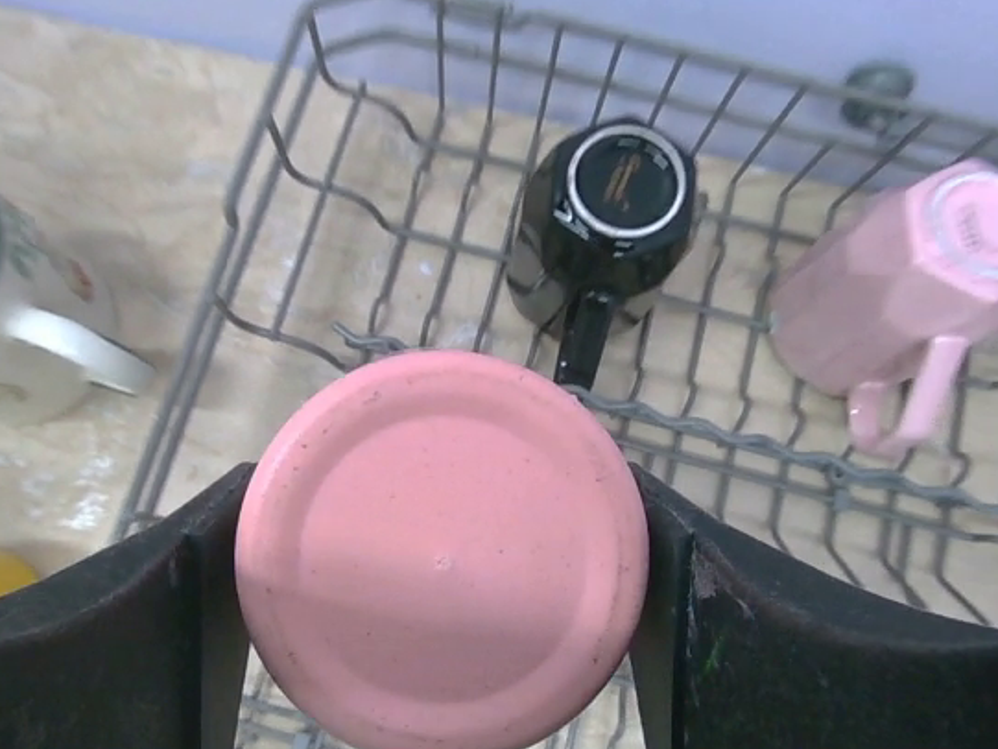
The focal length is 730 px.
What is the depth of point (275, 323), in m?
0.402
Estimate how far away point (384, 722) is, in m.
0.105
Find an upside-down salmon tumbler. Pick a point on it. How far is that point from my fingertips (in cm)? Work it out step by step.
Where the fingertips would meet: pixel (440, 479), depth ≈ 15.0 cm
Upside-down salmon tumbler: pixel (443, 550), depth ≈ 10.8 cm
Forward = object depth − fingertip depth = 10.8 − 15.0 = -4.2 cm
Right of the fingertips ≈ 0.1 cm
Down from the fingertips ≈ 0.6 cm
Total distance = √(forward² + right² + down²) = √((-4.2)² + 0.1² + 0.6²) = 4.2 cm
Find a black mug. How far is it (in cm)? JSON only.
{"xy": [611, 227], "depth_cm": 28.5}
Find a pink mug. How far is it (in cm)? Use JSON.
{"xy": [923, 283], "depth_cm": 29.0}
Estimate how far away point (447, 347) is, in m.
0.397
